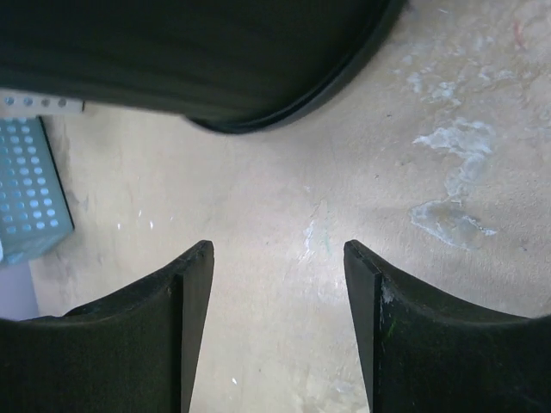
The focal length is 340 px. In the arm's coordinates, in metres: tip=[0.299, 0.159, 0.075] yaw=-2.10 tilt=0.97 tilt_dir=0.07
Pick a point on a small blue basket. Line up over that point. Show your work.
Small blue basket: at (35, 217)
Where the gripper would land: (346, 226)
Offset right in the image: about -0.419 m
Offset up in the image: about -0.028 m (as if seen from straight overhead; perspective puts the point's pixel above the landing spot)
Image right, in the arm's axes = (cos(yaw), sin(yaw)) = (cos(-2.10), sin(-2.10)) = (-0.505, -0.863)
Image up, in the arm's axes = (-sin(yaw), cos(yaw)) = (0.863, -0.505)
Move = offset right * image right + offset up * image up = -0.419 * (-0.505, -0.863) + (-0.028) * (0.863, -0.505) = (0.187, 0.376) m
New position = tip + move = (0.299, 0.159) + (0.187, 0.376) = (0.486, 0.535) m
Distance to move = sqrt(0.187^2 + 0.376^2) = 0.420 m
Lined up before the move (within 0.02 m)? 0.420 >= 0.02, so no
